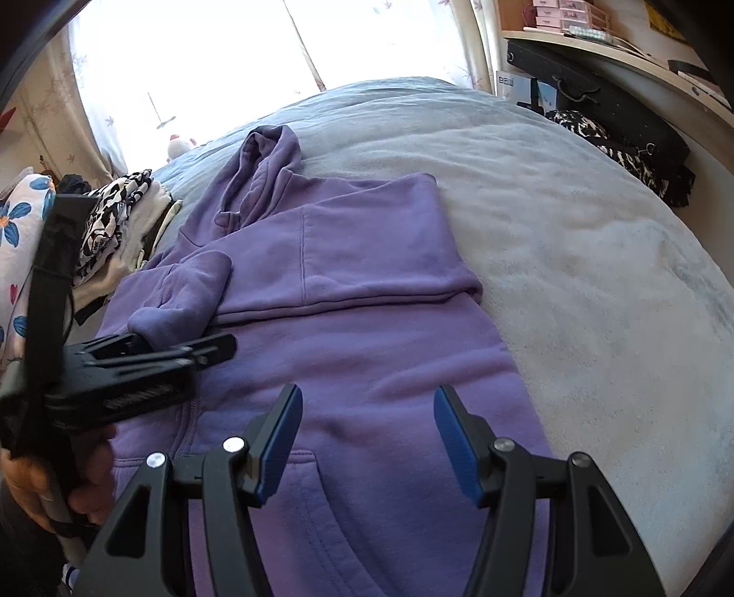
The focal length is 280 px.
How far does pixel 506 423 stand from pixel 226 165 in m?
0.582

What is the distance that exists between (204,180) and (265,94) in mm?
712

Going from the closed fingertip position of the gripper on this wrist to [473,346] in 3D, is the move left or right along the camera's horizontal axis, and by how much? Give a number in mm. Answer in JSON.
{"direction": "right", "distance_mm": 68}

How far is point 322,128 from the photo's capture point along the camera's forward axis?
529 millimetres

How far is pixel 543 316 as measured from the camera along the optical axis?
0.185 metres

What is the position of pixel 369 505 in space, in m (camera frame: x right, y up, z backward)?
(0.001, -0.100, -0.126)

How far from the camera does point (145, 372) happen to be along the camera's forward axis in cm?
11.3

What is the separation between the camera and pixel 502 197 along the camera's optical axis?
0.282 metres

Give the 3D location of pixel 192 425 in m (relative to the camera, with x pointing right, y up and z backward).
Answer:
(-0.139, -0.086, -0.179)

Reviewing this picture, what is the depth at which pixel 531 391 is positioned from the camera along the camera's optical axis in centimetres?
15.5

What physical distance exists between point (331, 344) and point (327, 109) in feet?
2.581

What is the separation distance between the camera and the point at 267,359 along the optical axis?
0.204 meters

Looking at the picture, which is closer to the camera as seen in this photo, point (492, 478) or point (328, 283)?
point (492, 478)

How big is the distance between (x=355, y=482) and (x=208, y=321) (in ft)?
0.642

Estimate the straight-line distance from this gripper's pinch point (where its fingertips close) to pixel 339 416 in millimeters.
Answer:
45

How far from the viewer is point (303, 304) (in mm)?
226

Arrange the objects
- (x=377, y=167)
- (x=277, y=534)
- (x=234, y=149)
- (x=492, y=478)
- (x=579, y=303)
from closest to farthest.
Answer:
(x=492, y=478) < (x=277, y=534) < (x=579, y=303) < (x=377, y=167) < (x=234, y=149)

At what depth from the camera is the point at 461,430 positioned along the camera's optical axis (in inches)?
3.26

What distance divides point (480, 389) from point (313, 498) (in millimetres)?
116

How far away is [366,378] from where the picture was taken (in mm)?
177

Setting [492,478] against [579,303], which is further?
[579,303]

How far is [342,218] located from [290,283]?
100 millimetres

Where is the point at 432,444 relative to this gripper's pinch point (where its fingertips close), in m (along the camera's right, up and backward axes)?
(0.034, -0.033, -0.011)

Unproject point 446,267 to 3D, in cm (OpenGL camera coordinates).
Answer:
(6.2, 4.0, -21.6)

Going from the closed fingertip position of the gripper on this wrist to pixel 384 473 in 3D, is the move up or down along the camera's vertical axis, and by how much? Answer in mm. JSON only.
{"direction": "down", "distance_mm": 48}

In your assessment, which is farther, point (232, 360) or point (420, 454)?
point (232, 360)

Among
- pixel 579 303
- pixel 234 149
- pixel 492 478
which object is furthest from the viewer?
pixel 234 149
